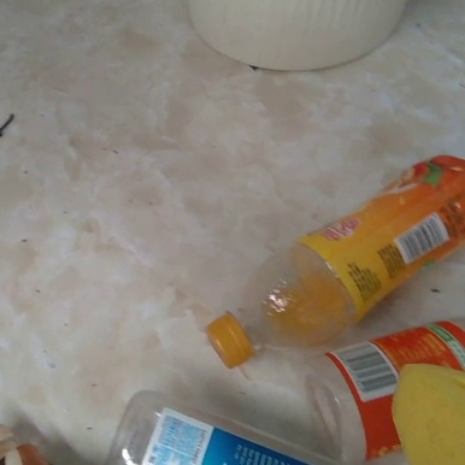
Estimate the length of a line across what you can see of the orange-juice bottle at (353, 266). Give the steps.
Real span ≈ 5.4 cm
Opposite edges: (326, 225), (377, 301)
Span in pixels = √((377 - 326)² + (301 - 225)²) = 92 px
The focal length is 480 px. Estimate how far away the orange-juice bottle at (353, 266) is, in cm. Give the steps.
Distance = focal length × real span / span in pixels = 480 × 5.4 / 92 = 28.2 cm
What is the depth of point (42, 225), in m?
0.389
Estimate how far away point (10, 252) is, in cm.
37.8
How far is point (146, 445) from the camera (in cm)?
24.2
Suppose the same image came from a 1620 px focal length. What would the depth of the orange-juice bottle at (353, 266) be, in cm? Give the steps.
Distance = focal length × real span / span in pixels = 1620 × 5.4 / 92 = 95.1 cm
